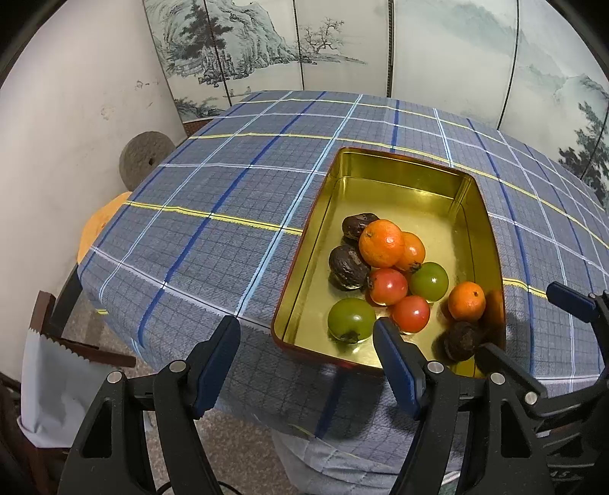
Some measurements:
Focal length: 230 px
### Depth reading at the spot at pixel <290, 87>? Roughly is fine.
Roughly 1.01 m.

### Looking at this photo, what's the depth of the spot at pixel <229, 238>? Roughly is fine.
Roughly 0.26 m.

### Depth reading at the spot at pixel <409, 332>? Roughly is fine.
Roughly 0.17 m.

### Which one is more distant from the lens: the spot at pixel <168, 247> or the spot at pixel <185, 118>?
The spot at pixel <185, 118>.

### Depth estimate for the spot at pixel <353, 336>, please. Roughly is fine.
Roughly 0.16 m.

### distance the spot at pixel <232, 109> and the spot at pixel <409, 332>
Roughly is fine.
Roughly 0.65 m.

